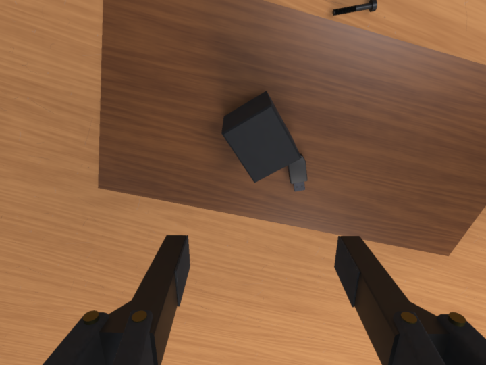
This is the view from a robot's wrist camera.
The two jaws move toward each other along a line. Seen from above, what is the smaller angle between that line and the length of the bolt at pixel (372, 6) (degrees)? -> Roughly 9°
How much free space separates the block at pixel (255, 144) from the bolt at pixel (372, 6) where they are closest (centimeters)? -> Roughly 8 centimeters
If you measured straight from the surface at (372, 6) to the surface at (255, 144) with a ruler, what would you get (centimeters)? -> Roughly 15 centimeters
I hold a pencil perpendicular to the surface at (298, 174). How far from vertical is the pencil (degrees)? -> Roughly 0°
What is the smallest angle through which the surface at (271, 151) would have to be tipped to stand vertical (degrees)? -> Roughly 90°
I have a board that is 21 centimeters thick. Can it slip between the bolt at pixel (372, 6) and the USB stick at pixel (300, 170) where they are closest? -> No
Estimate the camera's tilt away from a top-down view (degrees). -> Roughly 29°
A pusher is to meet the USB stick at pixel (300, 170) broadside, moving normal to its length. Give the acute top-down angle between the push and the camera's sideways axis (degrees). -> Roughly 9°
